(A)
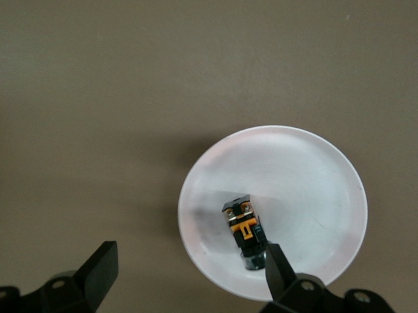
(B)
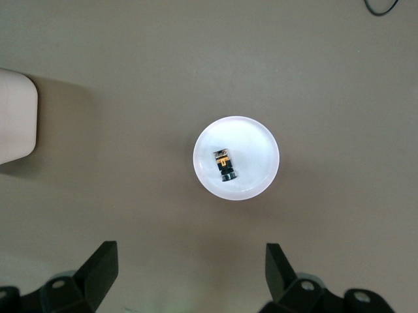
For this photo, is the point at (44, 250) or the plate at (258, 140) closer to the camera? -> the plate at (258, 140)
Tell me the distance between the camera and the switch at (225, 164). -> about 54.3 centimetres
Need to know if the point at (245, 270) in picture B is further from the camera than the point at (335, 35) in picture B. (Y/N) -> Y
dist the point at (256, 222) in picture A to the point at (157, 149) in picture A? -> about 12.7 centimetres
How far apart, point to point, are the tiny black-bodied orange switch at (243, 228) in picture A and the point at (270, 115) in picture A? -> about 11.4 centimetres
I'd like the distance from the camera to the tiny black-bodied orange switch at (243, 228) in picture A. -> about 23.2 centimetres
